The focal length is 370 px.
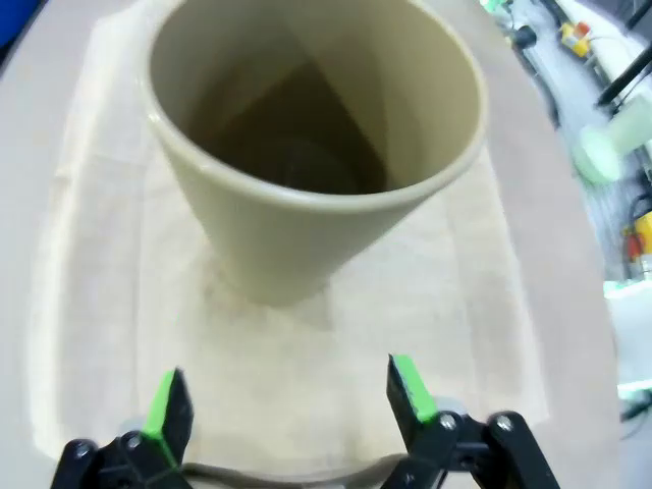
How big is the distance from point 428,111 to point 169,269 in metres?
0.175

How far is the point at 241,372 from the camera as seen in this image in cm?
20.7

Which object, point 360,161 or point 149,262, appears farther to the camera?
point 149,262

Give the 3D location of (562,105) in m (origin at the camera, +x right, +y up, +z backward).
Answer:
(0.508, 0.306, -0.605)

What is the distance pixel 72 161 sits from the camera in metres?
0.232

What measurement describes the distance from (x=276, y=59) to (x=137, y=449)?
14.1 cm

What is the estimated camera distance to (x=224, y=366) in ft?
0.675

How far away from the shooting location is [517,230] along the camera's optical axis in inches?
11.23

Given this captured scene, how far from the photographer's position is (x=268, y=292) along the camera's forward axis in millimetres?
180

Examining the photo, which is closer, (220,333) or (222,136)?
(222,136)

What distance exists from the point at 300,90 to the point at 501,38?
419 millimetres

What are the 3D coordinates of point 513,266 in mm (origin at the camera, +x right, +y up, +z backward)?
(159, -11, -272)

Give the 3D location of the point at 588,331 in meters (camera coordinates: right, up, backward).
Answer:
(0.247, -0.072, -0.269)

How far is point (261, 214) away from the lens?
0.249 ft

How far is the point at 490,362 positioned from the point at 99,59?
413mm

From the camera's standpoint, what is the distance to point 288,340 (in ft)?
0.716

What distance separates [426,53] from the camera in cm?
9.9

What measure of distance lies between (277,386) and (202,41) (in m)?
0.182

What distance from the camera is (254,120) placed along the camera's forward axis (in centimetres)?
15.3

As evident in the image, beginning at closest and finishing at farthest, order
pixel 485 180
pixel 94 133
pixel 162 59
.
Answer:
pixel 162 59 < pixel 94 133 < pixel 485 180

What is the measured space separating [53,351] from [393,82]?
9.30 inches

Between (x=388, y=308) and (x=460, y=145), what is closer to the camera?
(x=460, y=145)

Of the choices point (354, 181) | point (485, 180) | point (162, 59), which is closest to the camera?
point (162, 59)
